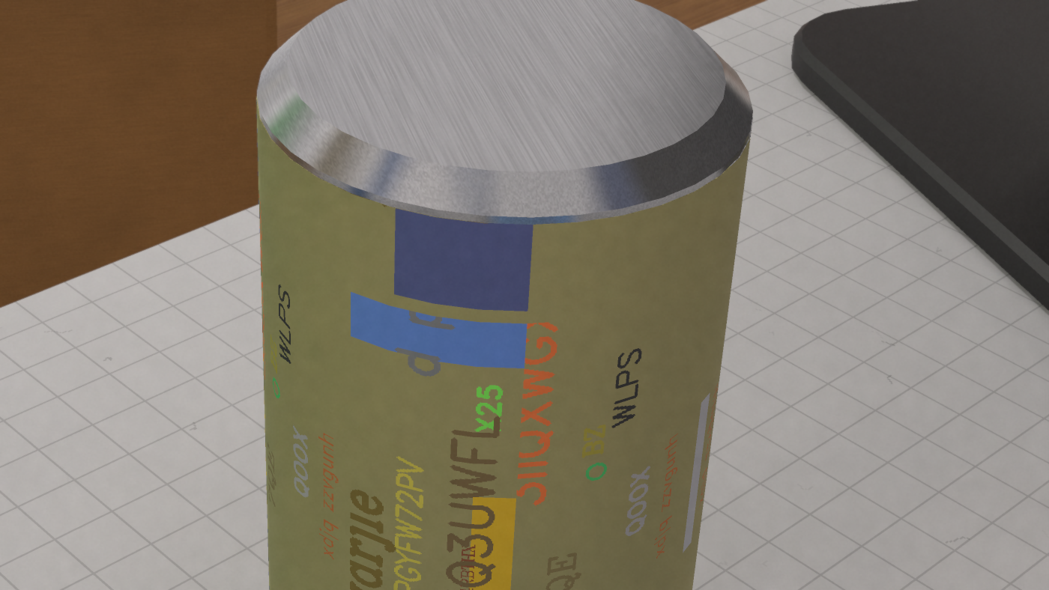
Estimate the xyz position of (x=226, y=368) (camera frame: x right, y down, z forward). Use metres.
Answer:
(-0.062, 0.015, 0.407)

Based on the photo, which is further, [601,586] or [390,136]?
[601,586]

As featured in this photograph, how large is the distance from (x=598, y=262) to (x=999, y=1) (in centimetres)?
35.8

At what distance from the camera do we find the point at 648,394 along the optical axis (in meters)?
0.255

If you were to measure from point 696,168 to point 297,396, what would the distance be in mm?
63

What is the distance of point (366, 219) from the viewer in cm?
23.8

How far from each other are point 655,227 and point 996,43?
0.325 m

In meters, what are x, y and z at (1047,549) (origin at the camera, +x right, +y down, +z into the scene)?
(0.100, 0.049, 0.371)

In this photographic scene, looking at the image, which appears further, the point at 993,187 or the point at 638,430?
the point at 993,187

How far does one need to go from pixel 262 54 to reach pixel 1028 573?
1027 millimetres

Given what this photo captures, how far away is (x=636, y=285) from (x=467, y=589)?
5.1cm

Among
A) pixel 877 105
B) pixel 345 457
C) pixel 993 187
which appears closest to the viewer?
pixel 345 457

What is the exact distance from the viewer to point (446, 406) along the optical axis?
0.816 ft

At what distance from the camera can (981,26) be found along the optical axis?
0.548m

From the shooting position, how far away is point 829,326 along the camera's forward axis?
43.2 cm

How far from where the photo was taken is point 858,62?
52.4 cm

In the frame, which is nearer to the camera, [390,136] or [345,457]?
[390,136]

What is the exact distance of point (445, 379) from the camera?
246 millimetres

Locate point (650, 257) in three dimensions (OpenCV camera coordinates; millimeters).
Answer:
(16, -5, 243)

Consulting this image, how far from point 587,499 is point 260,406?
5.92 inches

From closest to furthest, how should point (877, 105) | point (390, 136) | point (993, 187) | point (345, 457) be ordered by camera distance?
1. point (390, 136)
2. point (345, 457)
3. point (993, 187)
4. point (877, 105)

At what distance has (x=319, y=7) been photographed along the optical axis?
2052 millimetres

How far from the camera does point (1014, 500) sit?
1.257 feet
